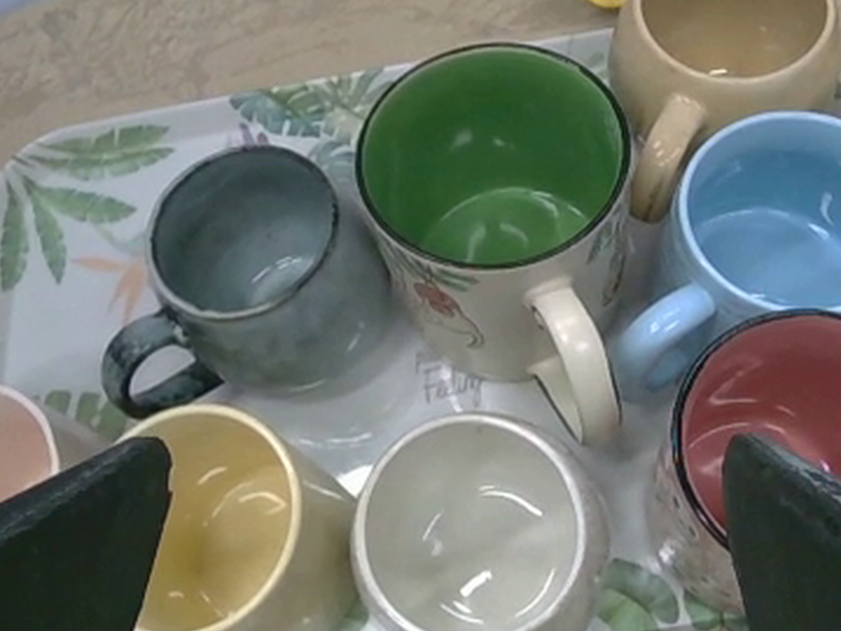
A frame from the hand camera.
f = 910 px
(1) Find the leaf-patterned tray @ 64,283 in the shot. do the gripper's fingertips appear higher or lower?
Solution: lower
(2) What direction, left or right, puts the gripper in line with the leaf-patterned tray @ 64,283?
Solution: left
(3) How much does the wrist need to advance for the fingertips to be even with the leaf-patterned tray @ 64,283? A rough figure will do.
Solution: 24 cm
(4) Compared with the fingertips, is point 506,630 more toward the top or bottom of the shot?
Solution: bottom
